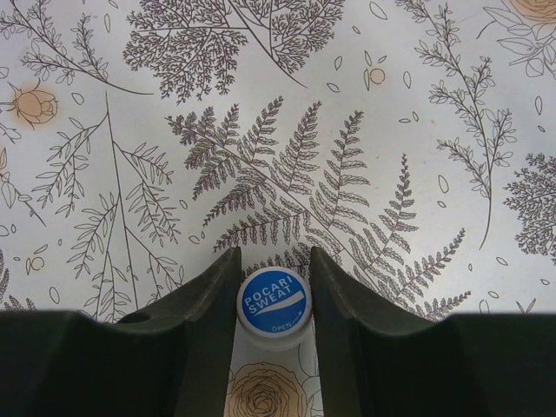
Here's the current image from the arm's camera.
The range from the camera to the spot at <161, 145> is 157 mm.
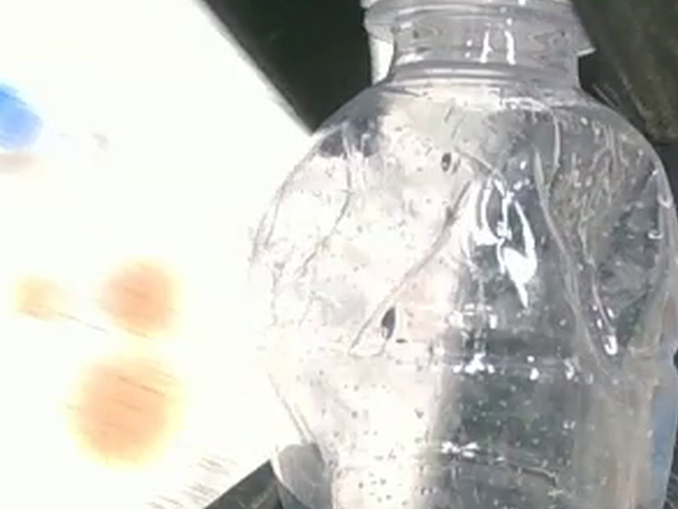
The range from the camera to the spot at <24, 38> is 374 mm.
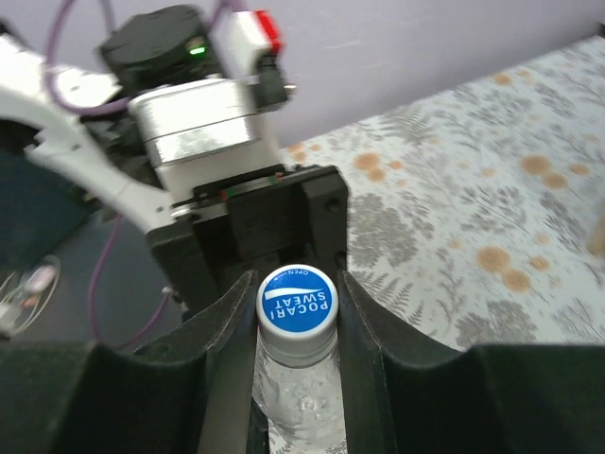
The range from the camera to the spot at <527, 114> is 620 mm.
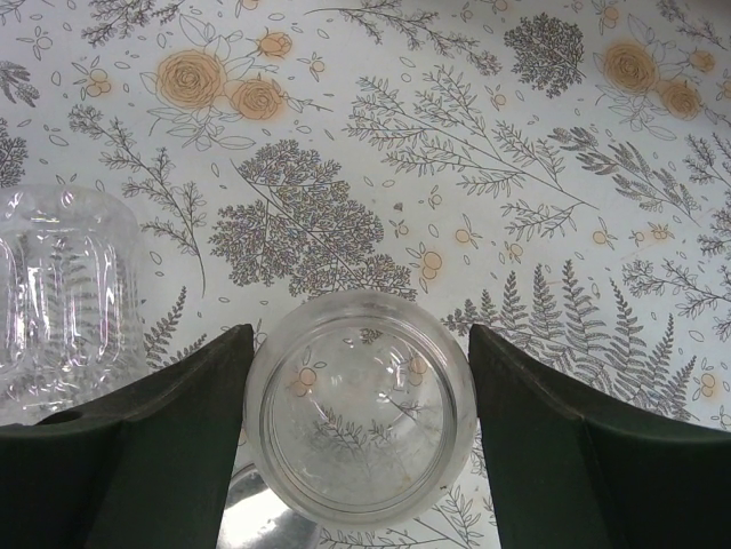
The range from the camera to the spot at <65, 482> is 56 mm.
